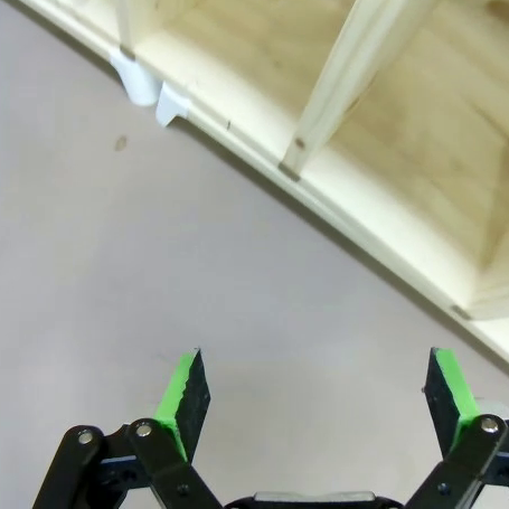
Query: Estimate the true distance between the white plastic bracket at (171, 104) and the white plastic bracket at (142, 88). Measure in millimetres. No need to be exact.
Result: The Euclidean distance from the white plastic bracket at (171, 104) to the white plastic bracket at (142, 88) measures 47 millimetres.
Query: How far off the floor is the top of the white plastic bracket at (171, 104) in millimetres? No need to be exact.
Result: The top of the white plastic bracket at (171, 104) is 52 millimetres above the floor.
